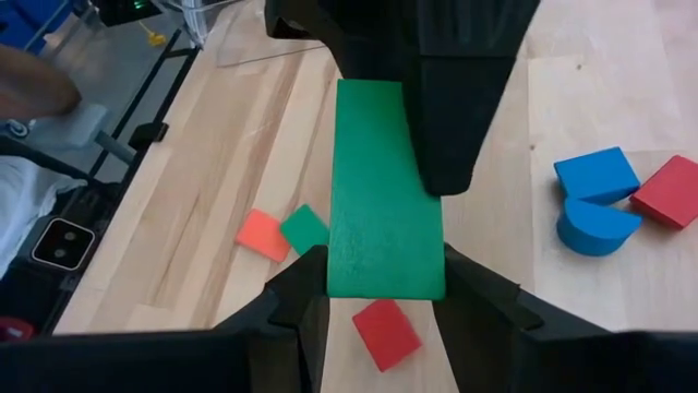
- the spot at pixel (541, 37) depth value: 31.4 cm
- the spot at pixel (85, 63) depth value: 258.1 cm
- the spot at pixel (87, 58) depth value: 260.6 cm
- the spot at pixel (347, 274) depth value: 8.8 cm
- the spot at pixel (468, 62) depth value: 8.5 cm
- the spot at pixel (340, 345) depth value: 24.4 cm
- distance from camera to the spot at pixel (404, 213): 9.5 cm
